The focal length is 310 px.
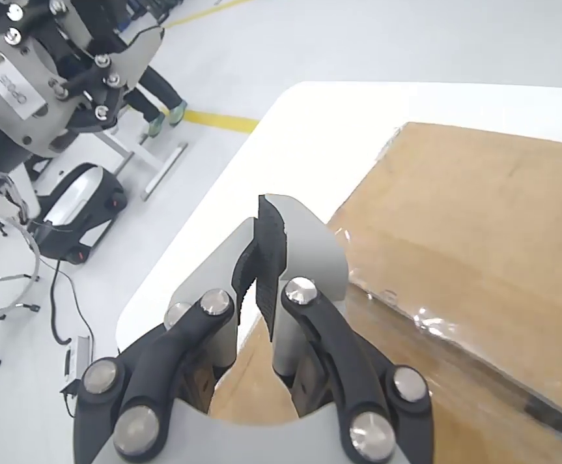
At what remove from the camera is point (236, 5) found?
294.2 centimetres

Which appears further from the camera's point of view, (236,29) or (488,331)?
(236,29)

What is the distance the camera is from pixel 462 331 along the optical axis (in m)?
0.136

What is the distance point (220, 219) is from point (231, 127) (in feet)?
4.959

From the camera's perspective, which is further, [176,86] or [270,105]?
[176,86]

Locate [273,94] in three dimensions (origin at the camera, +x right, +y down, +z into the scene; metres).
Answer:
(-0.056, -0.825, 1.824)

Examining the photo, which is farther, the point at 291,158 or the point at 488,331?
the point at 291,158

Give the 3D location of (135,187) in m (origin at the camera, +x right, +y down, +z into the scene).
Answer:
(-1.067, -0.321, 2.177)

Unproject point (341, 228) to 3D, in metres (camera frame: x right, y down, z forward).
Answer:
(0.036, -0.002, 0.194)

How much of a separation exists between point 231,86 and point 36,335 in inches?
83.41

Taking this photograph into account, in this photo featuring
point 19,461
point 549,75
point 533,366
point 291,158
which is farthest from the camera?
point 19,461

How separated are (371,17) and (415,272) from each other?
1961 mm

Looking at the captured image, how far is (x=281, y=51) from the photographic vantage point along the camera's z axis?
2002mm

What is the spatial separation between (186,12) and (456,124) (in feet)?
15.516

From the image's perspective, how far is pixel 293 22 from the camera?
2117 mm

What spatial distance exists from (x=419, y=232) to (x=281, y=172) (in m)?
0.361

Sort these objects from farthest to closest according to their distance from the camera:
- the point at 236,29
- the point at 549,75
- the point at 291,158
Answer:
1. the point at 236,29
2. the point at 549,75
3. the point at 291,158

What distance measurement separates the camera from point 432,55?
129.4cm

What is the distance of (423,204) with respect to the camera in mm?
171

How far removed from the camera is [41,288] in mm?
2164

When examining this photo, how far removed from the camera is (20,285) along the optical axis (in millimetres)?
2335

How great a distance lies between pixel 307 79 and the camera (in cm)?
170.9

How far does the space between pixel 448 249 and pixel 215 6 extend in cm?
409.4
